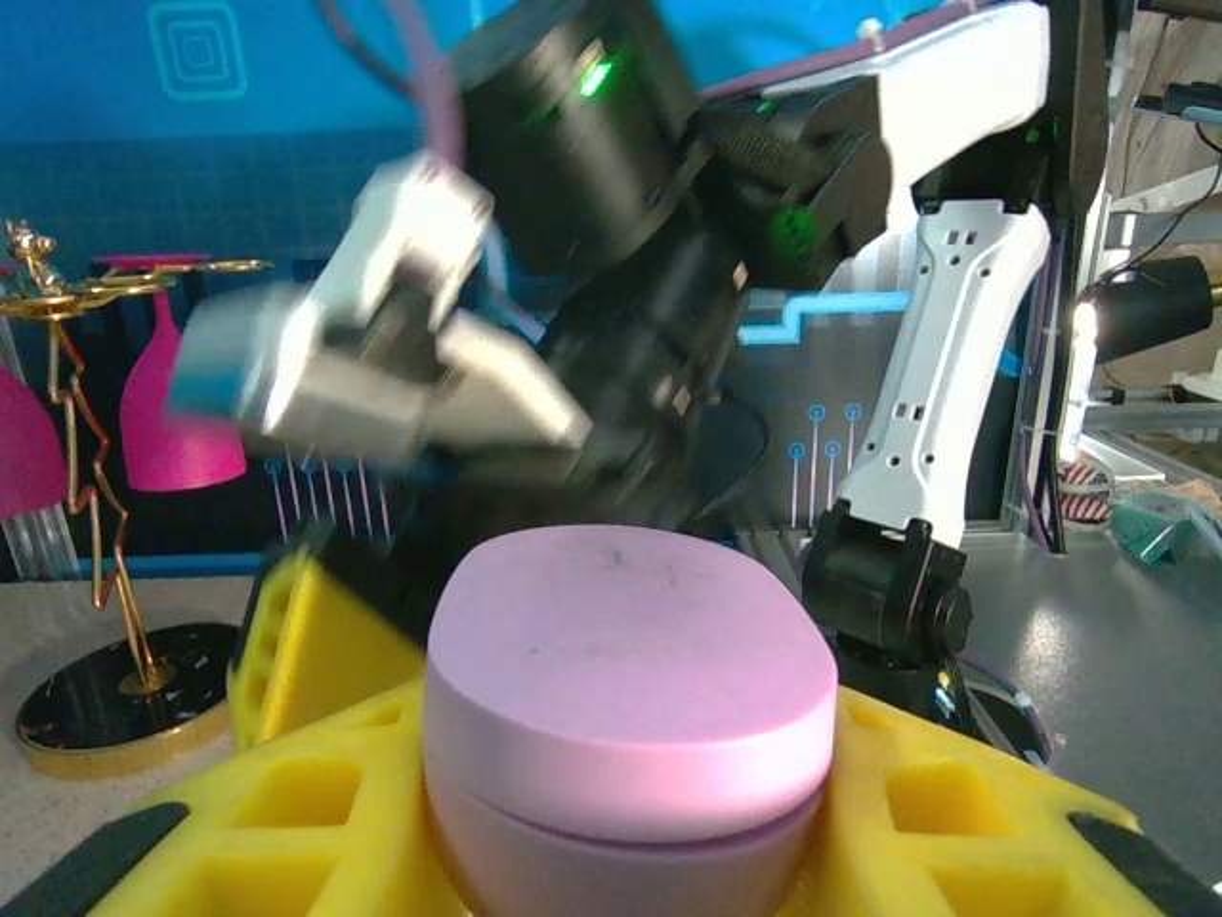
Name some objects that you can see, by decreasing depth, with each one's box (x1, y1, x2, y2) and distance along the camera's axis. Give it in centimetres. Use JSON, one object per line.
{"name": "black cylindrical lamp", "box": [1090, 256, 1222, 363], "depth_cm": 83.4}
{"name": "pink wine glass", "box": [97, 254, 246, 493], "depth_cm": 54.1}
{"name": "pink wine glass", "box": [0, 266, 67, 520], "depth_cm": 52.2}
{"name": "gold glass holder stand", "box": [0, 222, 267, 778], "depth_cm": 50.8}

